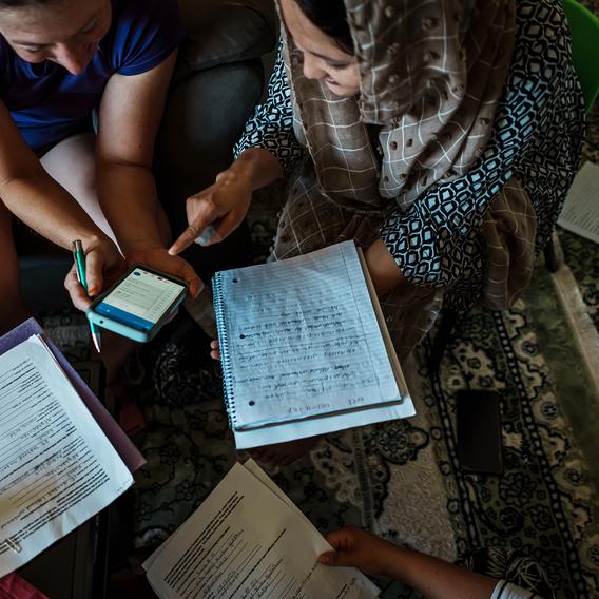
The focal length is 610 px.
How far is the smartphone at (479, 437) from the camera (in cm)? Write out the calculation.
Edge pixels: (479, 389), (479, 474)
Physical span parallel to the image plane ~ 19.4 cm
Apparent span = 474 - 389 = 85 px
Distance from the camera = focal length * physical span / apparent span = 610 * 19.4 / 85 = 139.2 cm
